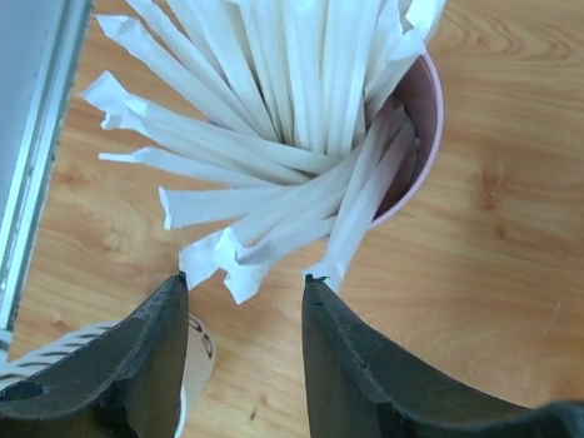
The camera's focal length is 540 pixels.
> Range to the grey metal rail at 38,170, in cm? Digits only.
43.9
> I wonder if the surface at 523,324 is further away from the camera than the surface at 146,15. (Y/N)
Y.
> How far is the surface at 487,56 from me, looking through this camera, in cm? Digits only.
37.7
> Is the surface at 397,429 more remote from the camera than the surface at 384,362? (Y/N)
N.
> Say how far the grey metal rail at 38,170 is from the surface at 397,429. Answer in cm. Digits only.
44.6
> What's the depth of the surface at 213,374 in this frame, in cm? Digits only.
40.9
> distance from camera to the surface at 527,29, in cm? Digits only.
37.3
